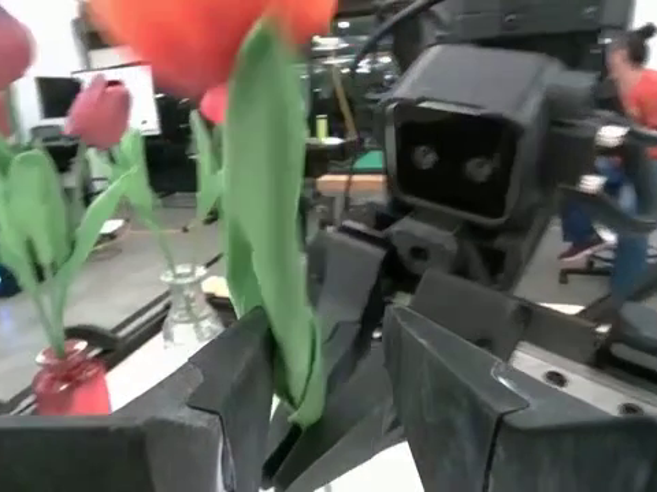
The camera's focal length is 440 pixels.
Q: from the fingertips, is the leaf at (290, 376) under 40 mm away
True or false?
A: True.
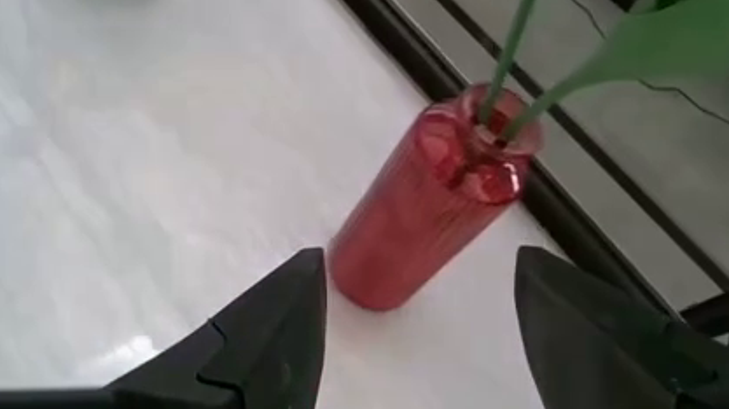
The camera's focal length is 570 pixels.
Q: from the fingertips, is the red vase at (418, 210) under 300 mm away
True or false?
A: True.
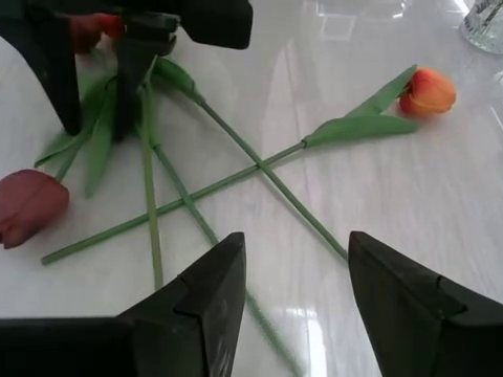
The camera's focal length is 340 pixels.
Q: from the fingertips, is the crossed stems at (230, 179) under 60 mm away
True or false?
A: False.
